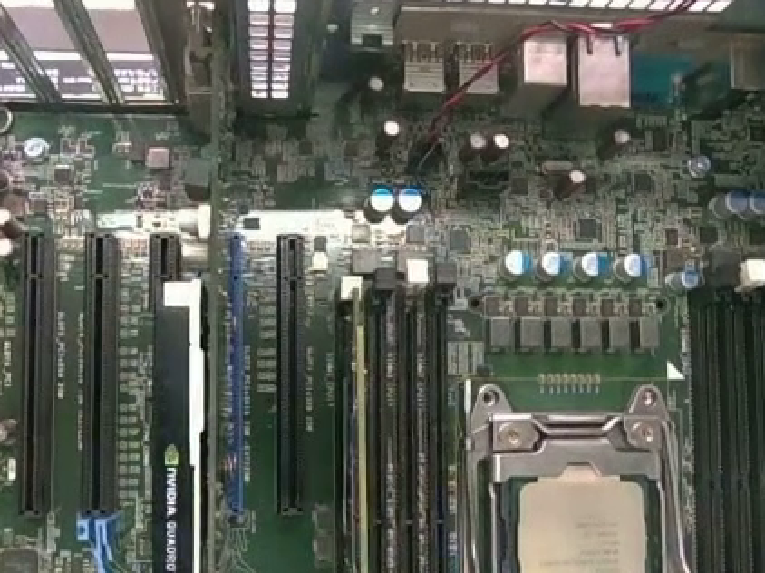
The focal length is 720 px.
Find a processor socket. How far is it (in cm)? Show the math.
Position in the image: (577, 543)
Edges: (461, 539), (684, 531)
Size in the image = sqrt((684 - 461)^2 + (539 - 531)^2) = 223 px
True size: about 7.7 cm
Depth = focal length * true size / size in the image = 720 * 7.7 / 223 = 24.9 cm
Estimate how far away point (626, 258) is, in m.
0.241
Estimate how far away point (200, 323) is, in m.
0.168
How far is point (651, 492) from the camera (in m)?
0.242
